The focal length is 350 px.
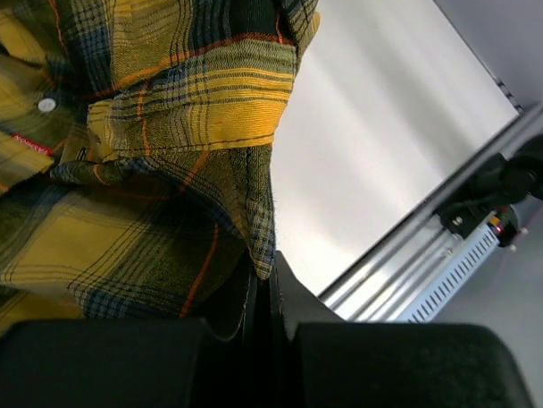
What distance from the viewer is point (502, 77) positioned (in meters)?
0.746

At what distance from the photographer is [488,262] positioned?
58.2cm

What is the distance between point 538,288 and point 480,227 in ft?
0.502

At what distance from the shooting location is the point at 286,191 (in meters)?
0.498

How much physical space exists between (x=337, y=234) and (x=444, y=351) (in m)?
0.482

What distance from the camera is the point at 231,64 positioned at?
0.109 metres

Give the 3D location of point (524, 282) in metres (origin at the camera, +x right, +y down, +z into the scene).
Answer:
(0.437, 0.135, 0.596)

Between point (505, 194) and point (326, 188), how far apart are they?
10.91 inches

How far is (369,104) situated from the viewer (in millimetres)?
583

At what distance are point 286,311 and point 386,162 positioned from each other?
0.530 m

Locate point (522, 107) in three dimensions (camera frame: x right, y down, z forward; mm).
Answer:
(529, -203, 732)

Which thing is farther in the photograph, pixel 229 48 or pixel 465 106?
pixel 465 106

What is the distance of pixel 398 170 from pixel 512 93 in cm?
39.9

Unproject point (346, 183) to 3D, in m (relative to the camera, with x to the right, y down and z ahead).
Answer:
(0.113, -0.030, 0.531)

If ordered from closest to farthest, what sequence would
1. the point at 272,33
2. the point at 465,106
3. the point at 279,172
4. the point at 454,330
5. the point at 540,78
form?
the point at 454,330 → the point at 272,33 → the point at 279,172 → the point at 465,106 → the point at 540,78

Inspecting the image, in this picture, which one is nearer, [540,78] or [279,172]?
[279,172]

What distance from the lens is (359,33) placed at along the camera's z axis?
0.615 metres

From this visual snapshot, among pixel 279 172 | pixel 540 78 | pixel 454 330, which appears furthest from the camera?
pixel 540 78

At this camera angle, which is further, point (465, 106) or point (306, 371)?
point (465, 106)

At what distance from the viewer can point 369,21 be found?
63.0cm

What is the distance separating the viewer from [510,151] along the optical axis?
0.659 metres

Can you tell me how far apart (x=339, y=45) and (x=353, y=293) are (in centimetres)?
41.1

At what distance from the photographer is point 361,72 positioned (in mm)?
594
